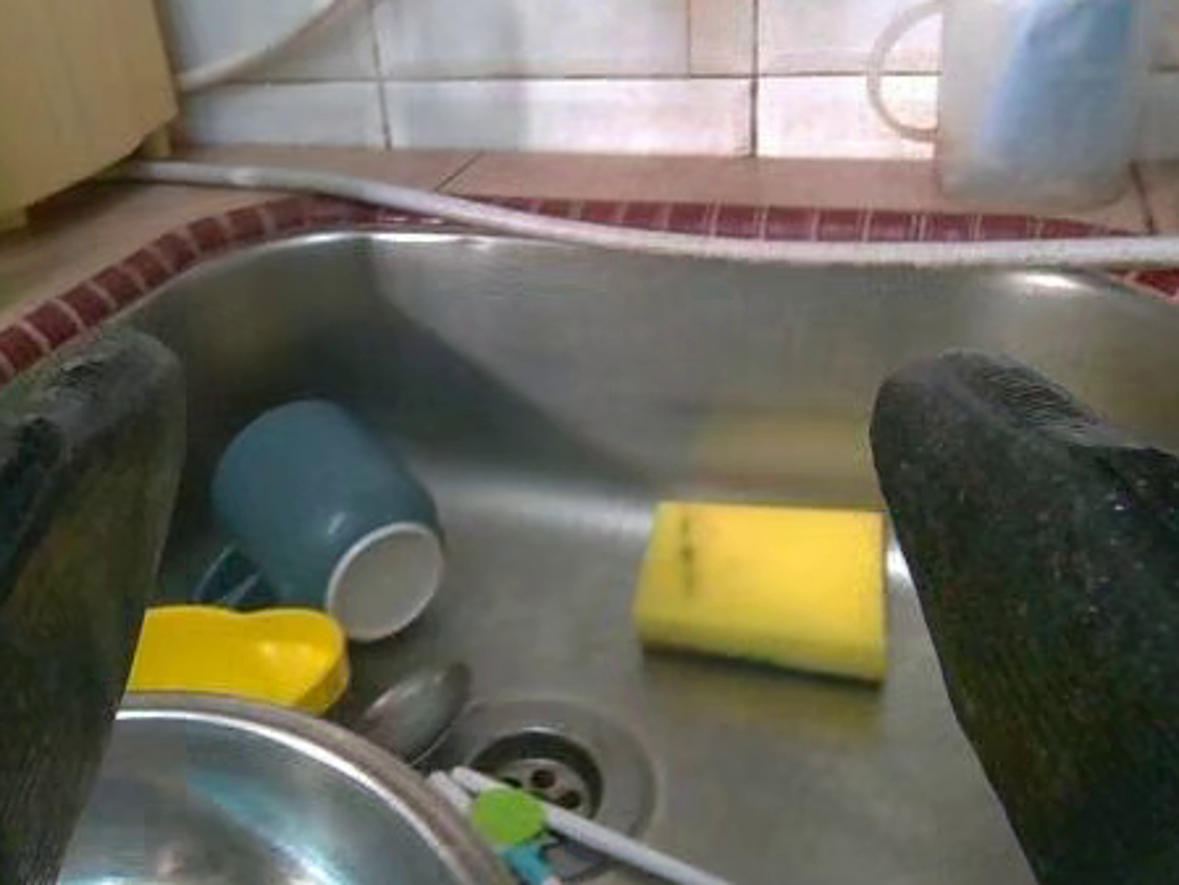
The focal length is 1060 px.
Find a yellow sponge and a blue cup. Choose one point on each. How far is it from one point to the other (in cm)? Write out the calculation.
Yellow sponge: pixel (757, 584), depth ≈ 42.2 cm
Blue cup: pixel (329, 523), depth ≈ 43.0 cm
Difference in the image plane ≈ 17.3 cm
Depth difference = 43.0 - 42.2 = 0.8 cm
Straight-line distance = sqrt(difference in the image plane^2 + depth difference^2) = sqrt(17.3^2 + 0.8^2) = 17.3 cm
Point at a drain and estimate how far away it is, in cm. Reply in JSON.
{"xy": [552, 749], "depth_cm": 40.4}
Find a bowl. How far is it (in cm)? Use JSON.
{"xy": [248, 839], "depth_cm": 16.8}
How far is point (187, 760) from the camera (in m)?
0.173
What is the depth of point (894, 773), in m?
0.369
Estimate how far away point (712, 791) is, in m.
0.377
